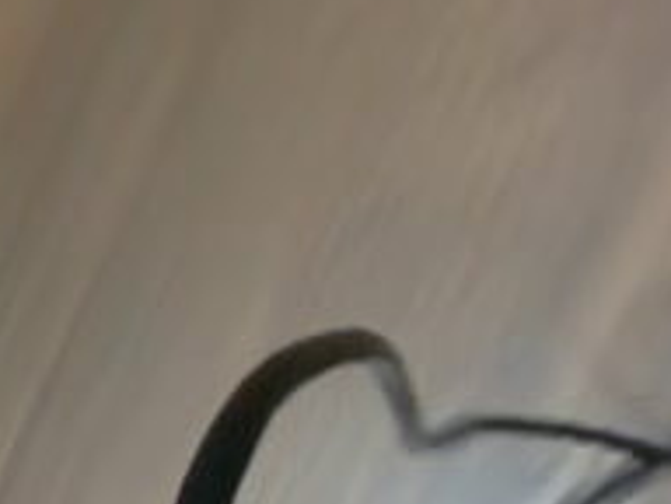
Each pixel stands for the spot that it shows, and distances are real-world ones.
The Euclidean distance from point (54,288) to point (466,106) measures 0.193 metres.
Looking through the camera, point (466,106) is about 0.461 metres away.
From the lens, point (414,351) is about 0.437 metres away.
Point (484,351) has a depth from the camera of 0.428 metres.
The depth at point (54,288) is 0.497 metres.
